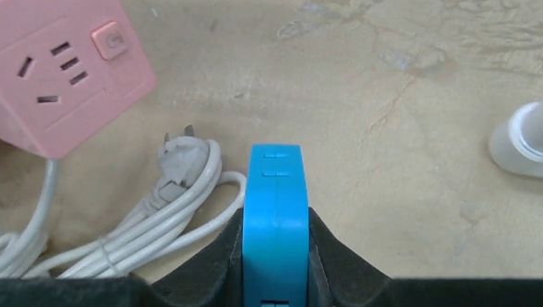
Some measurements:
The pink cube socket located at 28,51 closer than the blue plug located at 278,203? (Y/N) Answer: N
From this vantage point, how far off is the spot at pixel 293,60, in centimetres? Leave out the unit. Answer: 29.4
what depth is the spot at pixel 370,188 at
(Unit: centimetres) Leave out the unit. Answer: 26.4
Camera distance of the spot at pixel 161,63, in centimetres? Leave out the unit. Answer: 31.4
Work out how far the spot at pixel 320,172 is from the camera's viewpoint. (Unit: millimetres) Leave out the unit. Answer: 272
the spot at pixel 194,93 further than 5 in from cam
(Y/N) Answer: Y
